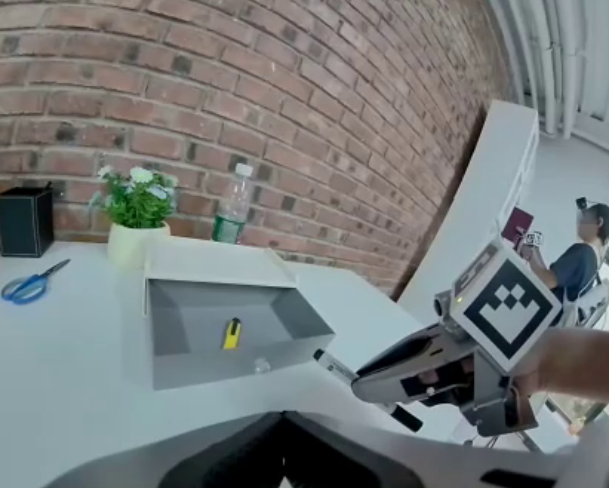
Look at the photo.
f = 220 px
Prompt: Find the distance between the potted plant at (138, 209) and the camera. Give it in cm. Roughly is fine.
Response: Maybe 34 cm.

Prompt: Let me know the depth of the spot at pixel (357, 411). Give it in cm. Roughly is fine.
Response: I'd say 24 cm.

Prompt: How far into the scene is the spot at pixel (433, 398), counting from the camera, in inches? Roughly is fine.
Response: That's 7 in.

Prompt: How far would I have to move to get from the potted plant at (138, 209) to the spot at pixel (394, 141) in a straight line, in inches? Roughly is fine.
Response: approx 33 in

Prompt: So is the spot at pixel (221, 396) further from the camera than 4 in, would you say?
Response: yes

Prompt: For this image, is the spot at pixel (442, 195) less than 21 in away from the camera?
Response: no

